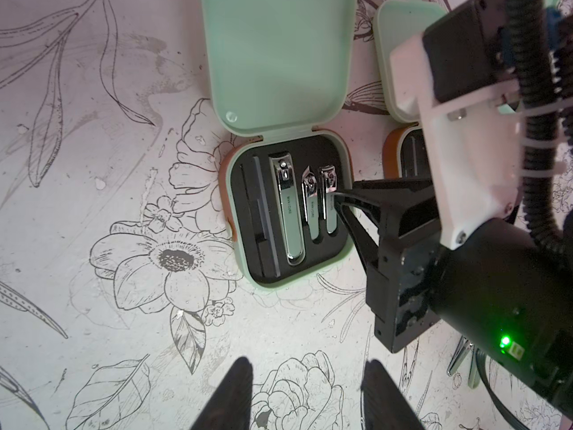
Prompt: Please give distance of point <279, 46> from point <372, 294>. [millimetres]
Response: 160 millimetres

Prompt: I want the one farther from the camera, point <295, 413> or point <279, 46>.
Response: Point <295, 413> is the more distant one.

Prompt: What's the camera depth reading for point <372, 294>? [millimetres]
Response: Maybe 151 millimetres.

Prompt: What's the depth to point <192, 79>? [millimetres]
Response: Roughly 211 millimetres.

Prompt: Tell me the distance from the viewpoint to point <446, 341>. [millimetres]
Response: Close to 368 millimetres.

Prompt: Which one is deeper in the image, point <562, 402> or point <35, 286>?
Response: That's point <35, 286>.

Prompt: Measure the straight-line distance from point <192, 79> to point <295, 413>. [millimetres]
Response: Roughly 277 millimetres.

